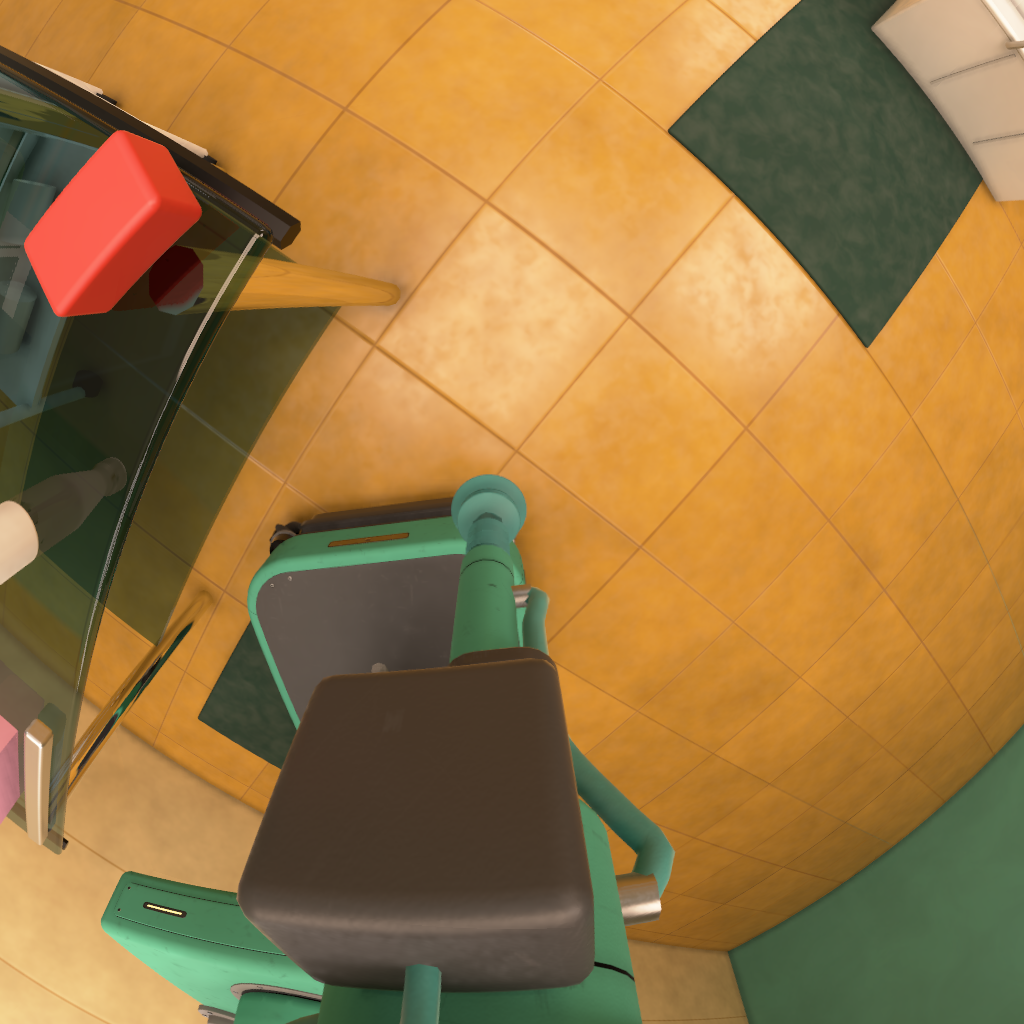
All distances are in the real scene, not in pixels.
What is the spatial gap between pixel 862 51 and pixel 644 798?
209.8 centimetres

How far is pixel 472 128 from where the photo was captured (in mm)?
790

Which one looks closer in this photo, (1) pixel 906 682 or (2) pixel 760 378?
(2) pixel 760 378

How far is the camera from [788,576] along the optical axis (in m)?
1.158

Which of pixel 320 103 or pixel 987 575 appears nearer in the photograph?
pixel 320 103

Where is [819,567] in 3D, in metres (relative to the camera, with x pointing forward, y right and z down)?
(1.154, 0.758, 0.137)

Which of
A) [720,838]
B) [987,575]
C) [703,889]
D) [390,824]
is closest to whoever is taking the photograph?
[390,824]

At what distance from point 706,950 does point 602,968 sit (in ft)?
10.713

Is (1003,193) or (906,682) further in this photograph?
(906,682)

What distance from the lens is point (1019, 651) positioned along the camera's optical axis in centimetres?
136.5

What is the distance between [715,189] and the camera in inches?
32.97

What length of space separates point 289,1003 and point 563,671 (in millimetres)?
999

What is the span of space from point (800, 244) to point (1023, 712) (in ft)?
8.016

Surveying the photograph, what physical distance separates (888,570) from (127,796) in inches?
89.60

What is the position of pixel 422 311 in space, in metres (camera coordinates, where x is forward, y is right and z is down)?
(0.919, -0.164, -0.368)

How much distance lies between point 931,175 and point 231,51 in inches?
61.31

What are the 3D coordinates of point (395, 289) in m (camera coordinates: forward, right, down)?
(0.856, -0.203, -0.388)

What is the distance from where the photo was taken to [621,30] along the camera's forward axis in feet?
2.323

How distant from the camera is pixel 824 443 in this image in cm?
103.5

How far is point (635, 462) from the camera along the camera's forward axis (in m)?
1.041

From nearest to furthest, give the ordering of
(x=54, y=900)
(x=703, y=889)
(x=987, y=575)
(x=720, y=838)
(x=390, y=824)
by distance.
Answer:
(x=390, y=824), (x=54, y=900), (x=987, y=575), (x=720, y=838), (x=703, y=889)

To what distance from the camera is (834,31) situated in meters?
0.664

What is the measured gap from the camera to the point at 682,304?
92.5 centimetres
